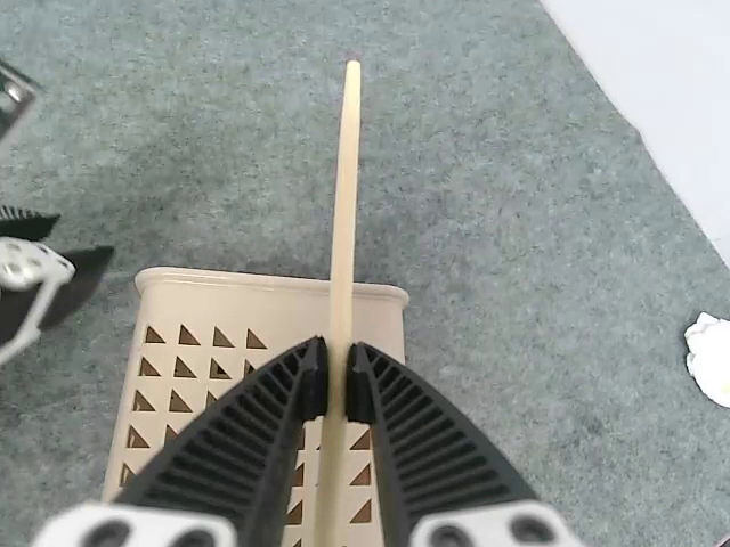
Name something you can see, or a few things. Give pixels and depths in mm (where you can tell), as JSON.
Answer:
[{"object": "basket", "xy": [229, 282], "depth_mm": 252}, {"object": "single chopstick", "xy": [343, 194]}]

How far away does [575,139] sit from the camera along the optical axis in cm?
45.0

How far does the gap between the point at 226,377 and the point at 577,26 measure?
467mm

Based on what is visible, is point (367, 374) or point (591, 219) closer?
point (367, 374)

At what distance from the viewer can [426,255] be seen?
0.371 m

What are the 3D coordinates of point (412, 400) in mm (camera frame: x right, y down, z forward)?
(8, 28, 115)

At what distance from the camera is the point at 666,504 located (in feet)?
1.120

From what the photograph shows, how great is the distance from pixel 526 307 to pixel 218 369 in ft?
0.750

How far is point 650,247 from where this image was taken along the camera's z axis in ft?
1.389

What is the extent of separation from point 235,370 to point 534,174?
11.72 inches

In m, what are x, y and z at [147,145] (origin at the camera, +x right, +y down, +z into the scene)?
(-0.157, -0.089, 0.356)

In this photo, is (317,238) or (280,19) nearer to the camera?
(317,238)

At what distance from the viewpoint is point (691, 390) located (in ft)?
1.248

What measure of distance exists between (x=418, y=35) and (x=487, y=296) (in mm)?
249

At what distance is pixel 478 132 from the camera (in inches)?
16.87

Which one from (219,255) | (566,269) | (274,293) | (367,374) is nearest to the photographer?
(367,374)

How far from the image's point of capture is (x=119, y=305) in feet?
1.015

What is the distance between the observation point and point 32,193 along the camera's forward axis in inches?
12.78
